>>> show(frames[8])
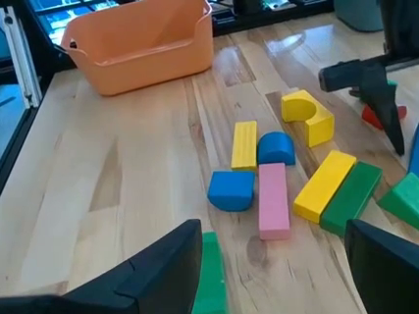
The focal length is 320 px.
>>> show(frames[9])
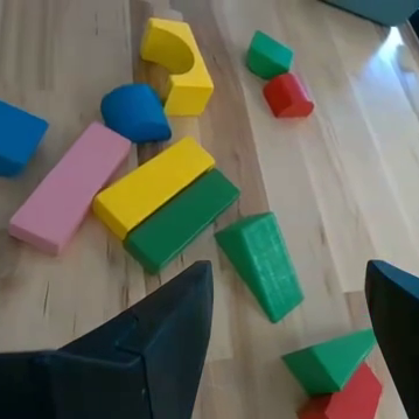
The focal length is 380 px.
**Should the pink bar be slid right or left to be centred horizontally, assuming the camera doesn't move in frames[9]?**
right

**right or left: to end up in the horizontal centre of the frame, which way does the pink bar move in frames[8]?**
left

